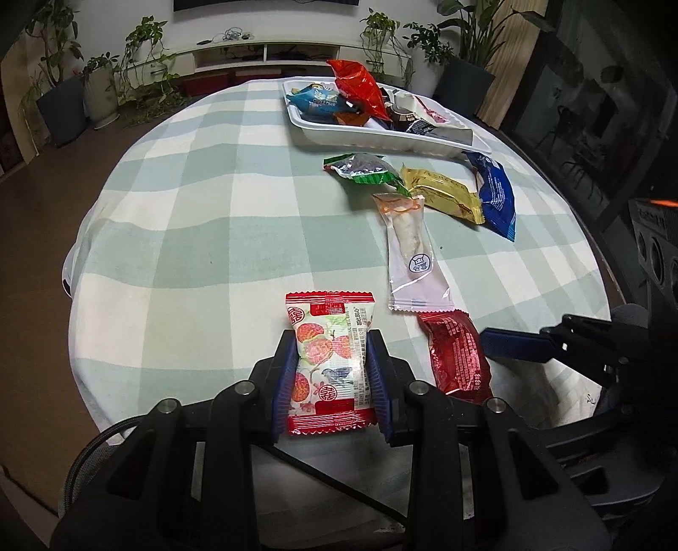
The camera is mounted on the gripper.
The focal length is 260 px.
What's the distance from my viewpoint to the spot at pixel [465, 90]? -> 1488 mm
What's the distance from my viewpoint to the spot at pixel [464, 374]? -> 129 mm
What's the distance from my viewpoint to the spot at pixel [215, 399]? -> 70 mm
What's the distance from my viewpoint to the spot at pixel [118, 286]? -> 128 mm
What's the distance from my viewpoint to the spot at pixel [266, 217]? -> 191 mm
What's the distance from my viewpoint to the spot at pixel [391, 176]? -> 196 mm
